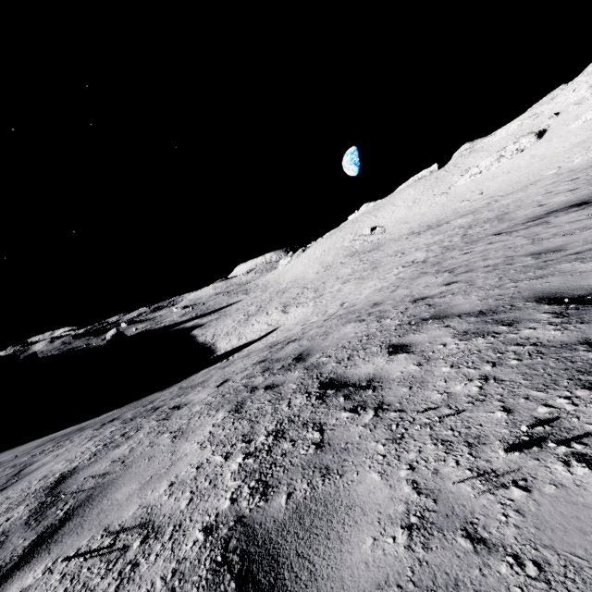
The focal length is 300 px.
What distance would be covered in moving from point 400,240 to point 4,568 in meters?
47.7

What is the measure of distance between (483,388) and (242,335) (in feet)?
125

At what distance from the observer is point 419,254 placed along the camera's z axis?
83.8 ft

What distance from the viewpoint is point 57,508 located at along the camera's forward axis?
10.6 feet

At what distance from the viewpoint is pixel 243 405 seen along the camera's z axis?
13.7 feet

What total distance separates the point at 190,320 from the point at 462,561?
271 ft

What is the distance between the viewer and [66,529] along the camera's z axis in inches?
107

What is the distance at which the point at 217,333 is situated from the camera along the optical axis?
47.0 m

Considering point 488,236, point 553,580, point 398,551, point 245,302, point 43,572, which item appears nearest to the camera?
point 553,580

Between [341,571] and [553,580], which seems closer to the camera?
[553,580]

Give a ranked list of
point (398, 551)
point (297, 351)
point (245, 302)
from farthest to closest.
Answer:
1. point (245, 302)
2. point (297, 351)
3. point (398, 551)

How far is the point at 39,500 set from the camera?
11.9 feet

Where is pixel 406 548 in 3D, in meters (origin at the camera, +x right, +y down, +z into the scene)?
(0.50, 1.14, 1.34)

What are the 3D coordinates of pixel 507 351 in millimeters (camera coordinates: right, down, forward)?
(1948, 507, 2729)

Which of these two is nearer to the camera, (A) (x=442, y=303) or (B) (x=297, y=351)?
(A) (x=442, y=303)

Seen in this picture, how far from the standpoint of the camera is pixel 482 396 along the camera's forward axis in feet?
7.20

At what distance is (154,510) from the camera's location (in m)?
2.44

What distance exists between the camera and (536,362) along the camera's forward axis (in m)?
2.37

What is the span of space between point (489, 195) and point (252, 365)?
46.8 m

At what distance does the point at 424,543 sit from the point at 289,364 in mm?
4347

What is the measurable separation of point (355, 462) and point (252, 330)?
37649 millimetres

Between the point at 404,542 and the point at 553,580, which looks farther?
the point at 404,542

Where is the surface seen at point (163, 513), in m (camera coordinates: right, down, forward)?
(-1.05, 1.72, 2.33)
